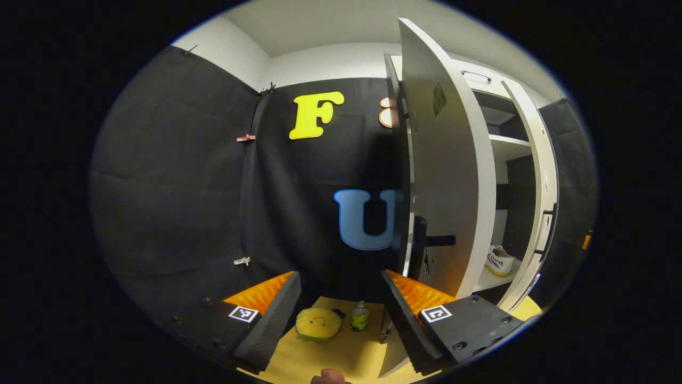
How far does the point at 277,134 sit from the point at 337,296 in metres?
1.057

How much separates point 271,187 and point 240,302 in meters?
0.780

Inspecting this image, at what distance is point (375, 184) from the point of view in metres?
0.789

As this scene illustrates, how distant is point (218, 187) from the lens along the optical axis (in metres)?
0.628

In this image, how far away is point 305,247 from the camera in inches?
31.14

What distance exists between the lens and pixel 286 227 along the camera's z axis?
791 mm

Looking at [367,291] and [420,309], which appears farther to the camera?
[367,291]

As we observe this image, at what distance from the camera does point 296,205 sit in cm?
79.6

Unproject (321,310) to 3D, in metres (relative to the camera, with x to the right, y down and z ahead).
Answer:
(-0.077, 0.536, 0.537)

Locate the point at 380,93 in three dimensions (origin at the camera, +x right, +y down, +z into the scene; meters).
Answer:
(0.227, -0.645, 0.786)

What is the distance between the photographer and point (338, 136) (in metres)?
0.802

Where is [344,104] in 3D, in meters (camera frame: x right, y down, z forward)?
(0.024, -0.550, 0.806)

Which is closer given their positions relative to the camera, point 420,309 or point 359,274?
point 420,309

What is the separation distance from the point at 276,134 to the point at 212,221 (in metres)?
0.589

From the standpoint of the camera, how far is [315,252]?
0.791 m

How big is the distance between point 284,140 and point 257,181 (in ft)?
0.909

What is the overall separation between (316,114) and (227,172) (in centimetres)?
56.3

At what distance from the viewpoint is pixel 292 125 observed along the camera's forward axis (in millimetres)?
819

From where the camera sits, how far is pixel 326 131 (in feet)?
2.648

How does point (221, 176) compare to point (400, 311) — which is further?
point (221, 176)

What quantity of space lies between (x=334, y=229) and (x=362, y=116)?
66.7cm
